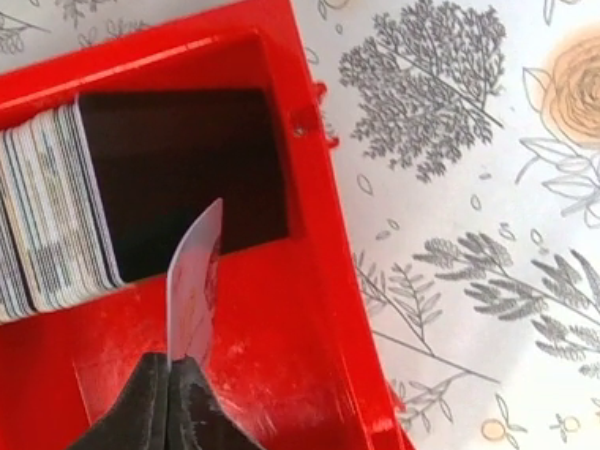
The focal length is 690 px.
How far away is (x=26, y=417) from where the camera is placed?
0.672 ft

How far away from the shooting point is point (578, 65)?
10.40 inches

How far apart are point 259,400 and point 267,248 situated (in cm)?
5.9

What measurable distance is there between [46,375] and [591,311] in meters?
0.20

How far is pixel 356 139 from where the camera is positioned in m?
0.26

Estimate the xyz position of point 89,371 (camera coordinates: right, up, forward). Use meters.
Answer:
(-0.081, -0.056, 0.251)

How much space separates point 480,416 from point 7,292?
18.0cm

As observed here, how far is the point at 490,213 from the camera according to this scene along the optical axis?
26.5 cm

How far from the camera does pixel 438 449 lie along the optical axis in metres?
0.27

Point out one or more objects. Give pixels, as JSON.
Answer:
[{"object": "whitish card", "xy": [195, 280]}]

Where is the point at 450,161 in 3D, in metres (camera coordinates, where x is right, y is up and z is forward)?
(0.053, 0.022, 0.263)

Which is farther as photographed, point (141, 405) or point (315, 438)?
point (315, 438)

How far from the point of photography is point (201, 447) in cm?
8.8

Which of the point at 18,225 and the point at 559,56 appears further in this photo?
the point at 559,56

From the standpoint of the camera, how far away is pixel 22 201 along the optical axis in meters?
0.18

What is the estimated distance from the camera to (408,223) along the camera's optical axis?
0.864ft

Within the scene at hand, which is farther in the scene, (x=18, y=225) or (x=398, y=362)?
(x=398, y=362)

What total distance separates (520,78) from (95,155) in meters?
0.16
